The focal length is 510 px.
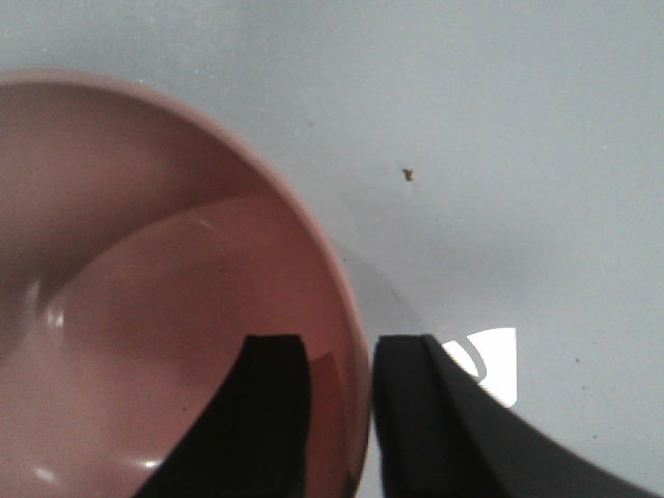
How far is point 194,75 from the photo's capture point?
167 mm

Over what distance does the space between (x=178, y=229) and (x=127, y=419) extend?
0.064 m

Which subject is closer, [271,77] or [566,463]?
[566,463]

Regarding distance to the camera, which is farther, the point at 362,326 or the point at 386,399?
the point at 362,326

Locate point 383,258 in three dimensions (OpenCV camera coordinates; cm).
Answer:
(1.8, 0.7, 17.1)

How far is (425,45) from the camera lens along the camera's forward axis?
0.538 feet

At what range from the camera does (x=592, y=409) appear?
172 mm

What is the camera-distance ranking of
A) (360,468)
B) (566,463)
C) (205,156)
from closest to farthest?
(566,463), (360,468), (205,156)

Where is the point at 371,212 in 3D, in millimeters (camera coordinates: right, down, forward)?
(14, -8, 169)

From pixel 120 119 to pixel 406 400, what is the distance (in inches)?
4.06

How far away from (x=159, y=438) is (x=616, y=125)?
177mm

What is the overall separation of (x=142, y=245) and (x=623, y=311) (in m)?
0.158

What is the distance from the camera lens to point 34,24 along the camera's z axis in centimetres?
16.9

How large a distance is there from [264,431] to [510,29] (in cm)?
14.3

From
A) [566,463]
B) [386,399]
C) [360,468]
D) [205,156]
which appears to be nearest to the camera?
[566,463]

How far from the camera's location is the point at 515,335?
0.171 metres

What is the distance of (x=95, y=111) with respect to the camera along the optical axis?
5.25 inches

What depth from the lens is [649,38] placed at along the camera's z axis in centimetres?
16.1

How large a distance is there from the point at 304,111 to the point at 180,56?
0.145 feet

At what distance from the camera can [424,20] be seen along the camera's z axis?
16.3cm

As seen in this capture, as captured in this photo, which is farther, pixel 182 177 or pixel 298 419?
pixel 182 177

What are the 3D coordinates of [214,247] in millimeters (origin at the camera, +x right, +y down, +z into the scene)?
(-37, 3, 164)

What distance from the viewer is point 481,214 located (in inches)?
6.61
